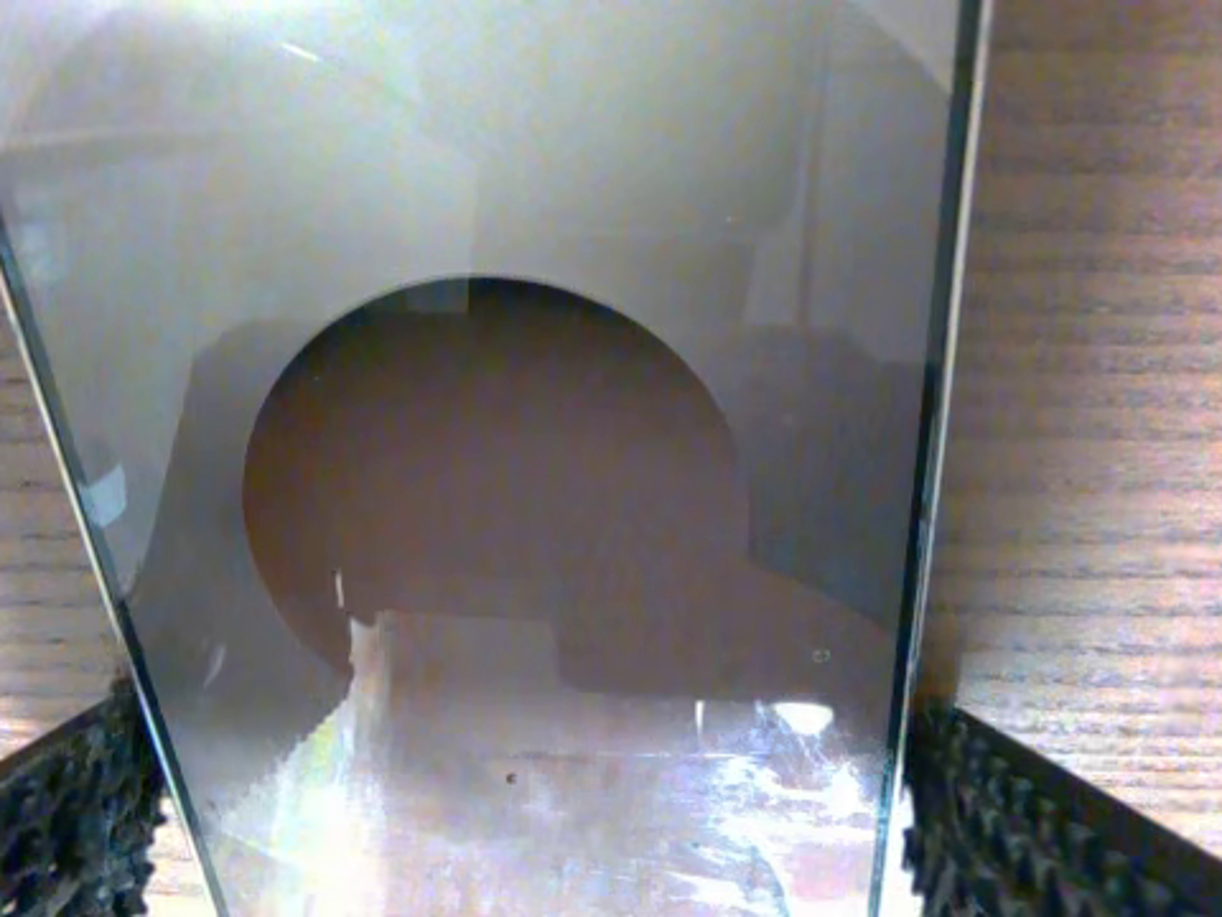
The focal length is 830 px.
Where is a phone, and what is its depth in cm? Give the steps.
Location: (495, 510)
Edge pixels: (59, 457), (938, 457)
Size in pixels = 938 − 59 = 879 px
Actual size ≈ 7.8 cm
Distance from the camera = focal length × actual size / size in pixels = 830 × 7.8 / 879 = 7.4 cm
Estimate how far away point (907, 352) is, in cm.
6.9
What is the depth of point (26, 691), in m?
0.094
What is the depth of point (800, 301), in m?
0.068
